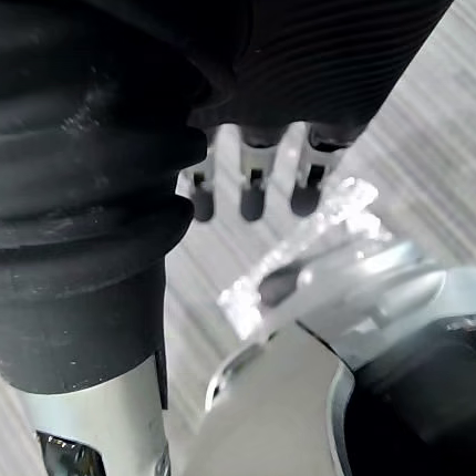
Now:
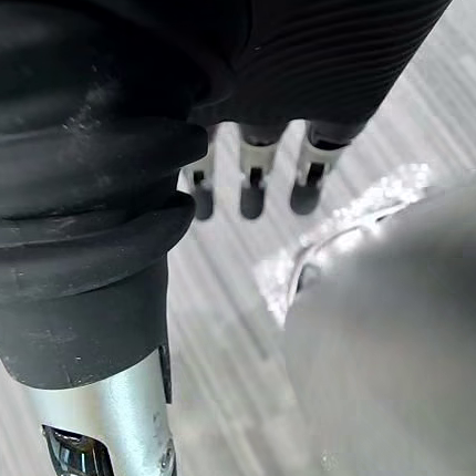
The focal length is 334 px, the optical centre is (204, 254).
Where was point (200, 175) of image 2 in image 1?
on the gripper
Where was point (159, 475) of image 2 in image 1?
on the gripper
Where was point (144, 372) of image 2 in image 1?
on the gripper
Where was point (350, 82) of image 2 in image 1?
on the gripper
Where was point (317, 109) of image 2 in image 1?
on the gripper
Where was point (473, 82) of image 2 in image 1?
[402, 99]
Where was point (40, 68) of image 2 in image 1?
on the gripper
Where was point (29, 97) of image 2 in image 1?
on the gripper
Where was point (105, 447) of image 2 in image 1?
on the gripper
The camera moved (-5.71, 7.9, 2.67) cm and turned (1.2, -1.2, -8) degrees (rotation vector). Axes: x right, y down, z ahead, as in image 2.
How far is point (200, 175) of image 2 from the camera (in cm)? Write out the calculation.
In image 1: it moves with the camera, so can't triangulate
Estimated depth ≈ 17.2 cm
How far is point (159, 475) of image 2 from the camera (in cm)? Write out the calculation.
In image 1: it moves with the camera, so can't triangulate
Estimated depth ≈ 8.1 cm
